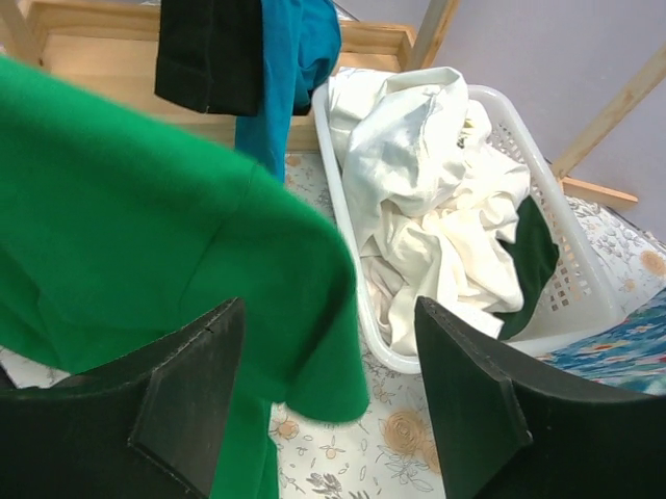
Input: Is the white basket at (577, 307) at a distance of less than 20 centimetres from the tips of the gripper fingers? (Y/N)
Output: N
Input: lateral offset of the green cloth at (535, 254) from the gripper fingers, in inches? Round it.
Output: Close to 9 inches to the right.
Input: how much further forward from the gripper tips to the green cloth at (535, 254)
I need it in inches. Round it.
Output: About 8 inches.
